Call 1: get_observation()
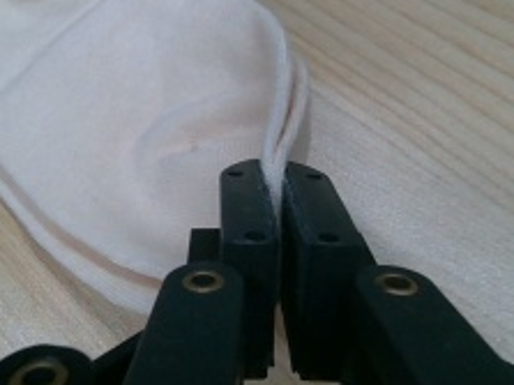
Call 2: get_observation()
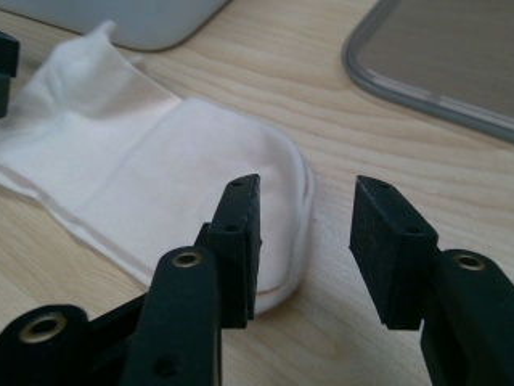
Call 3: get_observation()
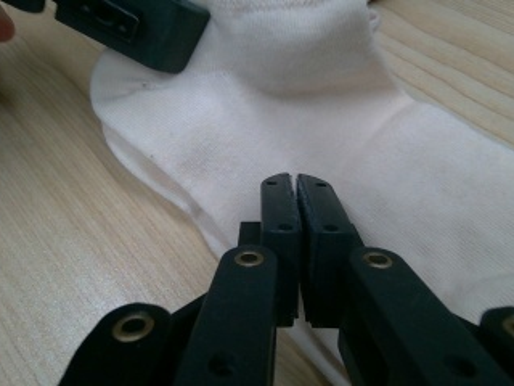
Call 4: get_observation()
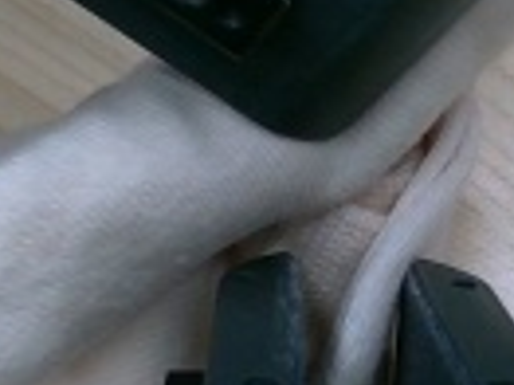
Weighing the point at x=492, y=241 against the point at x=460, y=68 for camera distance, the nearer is the point at x=460, y=68.
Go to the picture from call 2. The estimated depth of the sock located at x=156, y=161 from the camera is 0.159 m.
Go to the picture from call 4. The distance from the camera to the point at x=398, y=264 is 0.094 m.
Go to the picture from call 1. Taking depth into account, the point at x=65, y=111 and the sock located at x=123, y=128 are 0.020 m apart.
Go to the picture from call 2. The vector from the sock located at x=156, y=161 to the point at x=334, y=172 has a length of 0.080 m.
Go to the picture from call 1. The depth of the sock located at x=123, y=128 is 0.125 m.
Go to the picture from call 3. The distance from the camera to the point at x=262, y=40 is 0.099 m.
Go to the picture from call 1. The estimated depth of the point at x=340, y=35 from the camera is 0.148 m.
